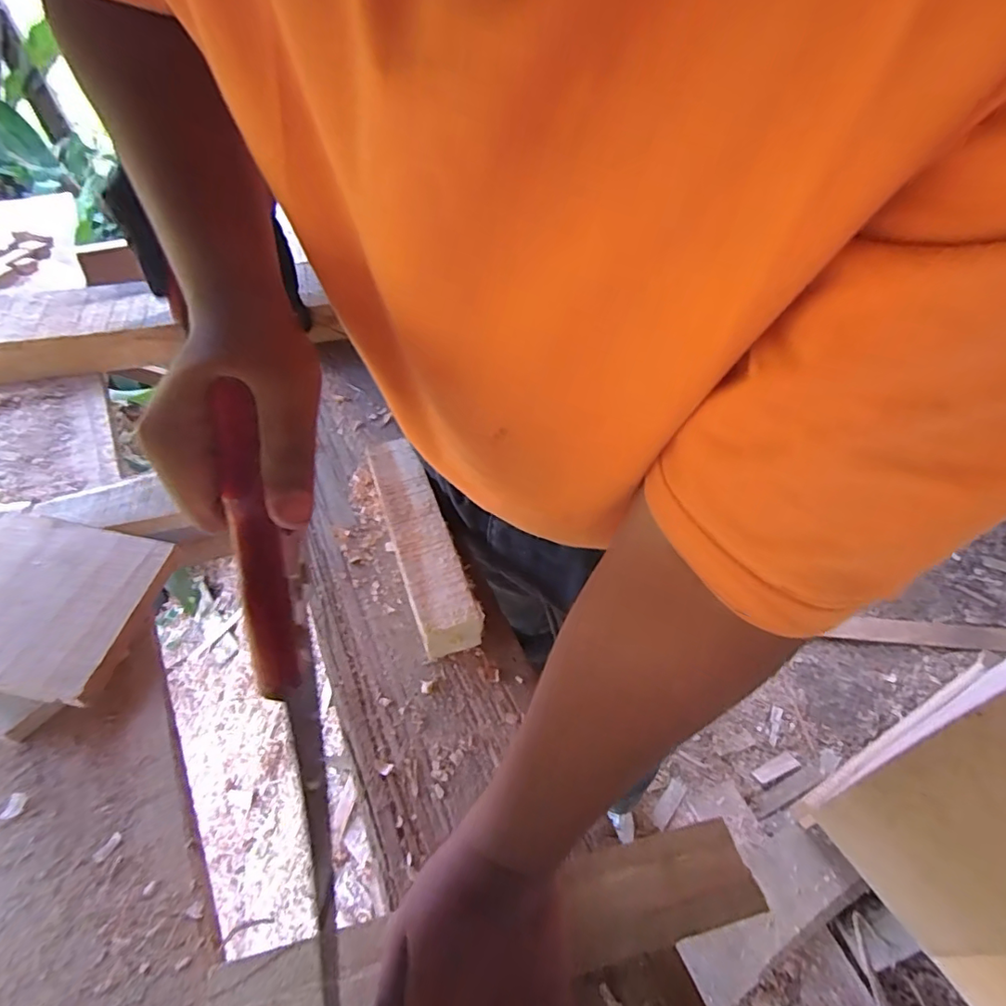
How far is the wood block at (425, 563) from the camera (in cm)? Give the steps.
Endpoints: (394, 439), (461, 652)
Real size ≈ 21.0 cm
Size in pixels = √((461 - 394)² + (652 - 439)²) = 223 px
Focal length ≈ 540 px
Distance from the camera = focal length · real size / size in pixels = 540 · 21.0 / 223 = 50.9 cm
